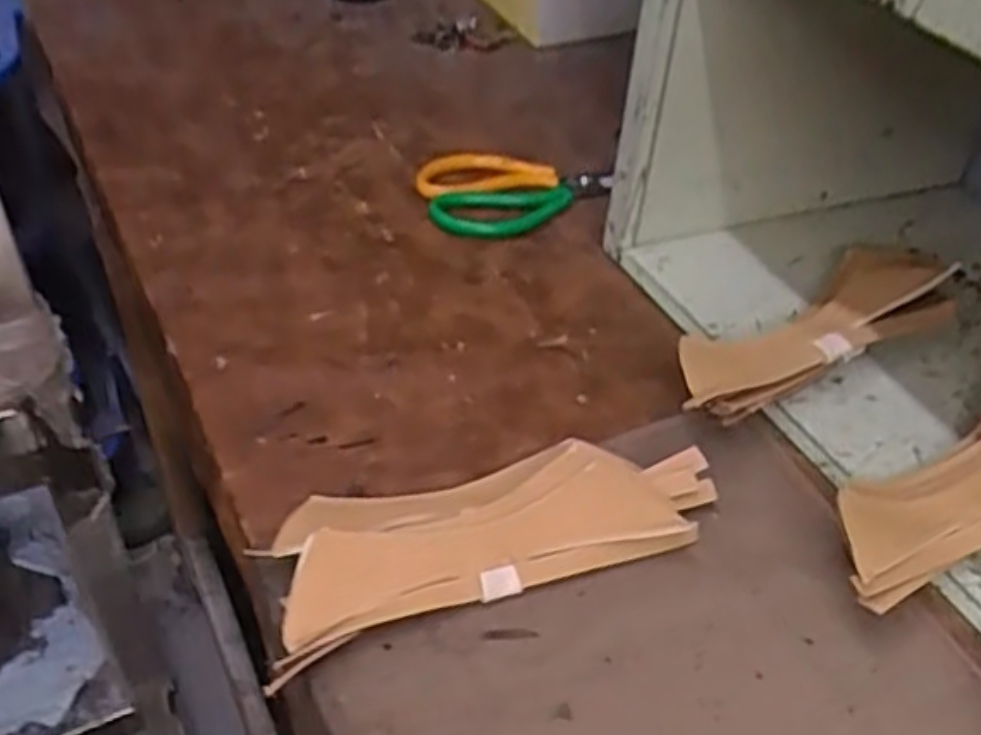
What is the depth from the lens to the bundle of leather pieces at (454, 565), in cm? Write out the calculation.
Edges: (282, 604), (702, 452)
True size parallel to the image plane ≈ 21.9 cm
Size in the image = sqrt((702 - 282)^2 + (604 - 452)^2) = 447 px
Focal length ≈ 990 px
Distance = focal length * true size / size in the image = 990 * 21.9 / 447 = 48.5 cm
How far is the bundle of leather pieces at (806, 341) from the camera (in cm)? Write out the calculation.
Edges: (688, 392), (958, 263)
True size parallel to the image plane ≈ 17.4 cm
Size in the image = sqrt((958 - 688)^2 + (392 - 263)^2) = 299 px
Distance = focal length * true size / size in the image = 990 * 17.4 / 299 = 57.6 cm
